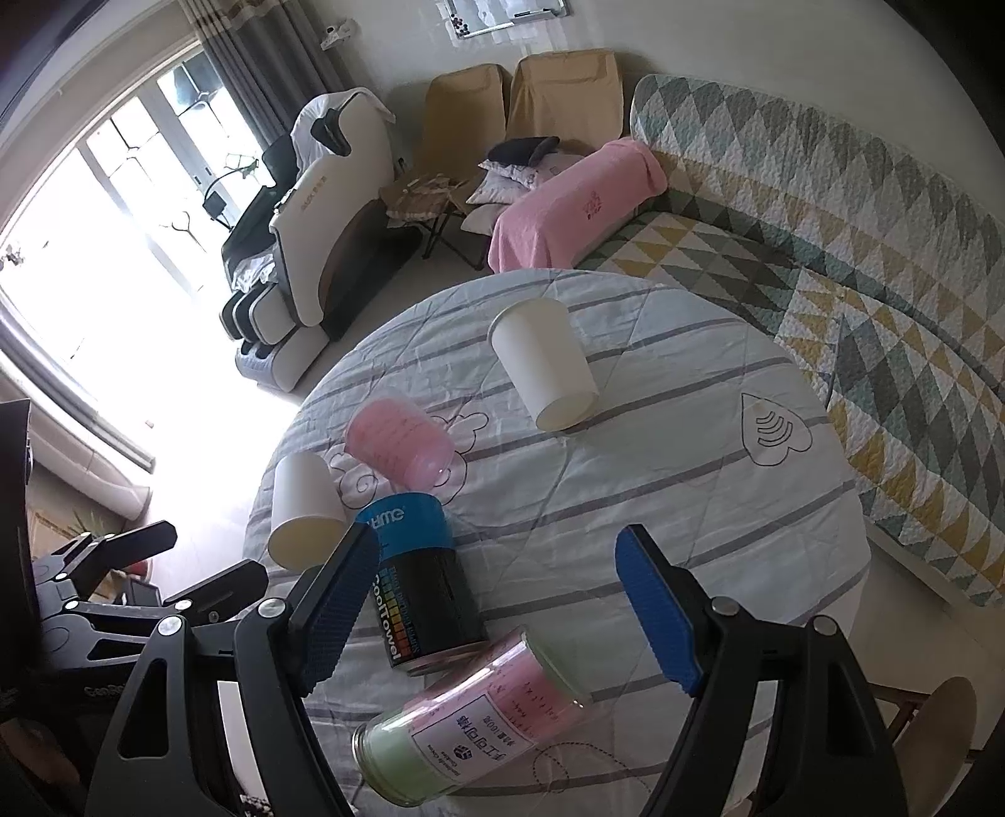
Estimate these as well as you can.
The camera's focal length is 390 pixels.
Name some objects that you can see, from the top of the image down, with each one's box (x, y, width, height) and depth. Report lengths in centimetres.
- brown folding chair: [381, 64, 125, 205], 134.2 cm
- white massage chair: [221, 90, 191, 302], 142.8 cm
- pillow: [486, 136, 74, 31], 105.8 cm
- pink blanket: [489, 138, 178, 135], 77.9 cm
- pillow: [479, 153, 104, 37], 107.4 cm
- pillow: [467, 172, 61, 33], 117.4 cm
- pillow: [461, 204, 48, 32], 119.9 cm
- white paper cup: [488, 298, 111, 134], 27.8 cm
- pink plastic cup: [345, 389, 110, 103], 27.7 cm
- white paper cup: [268, 452, 80, 120], 24.9 cm
- black and blue canister: [357, 493, 130, 183], 19.5 cm

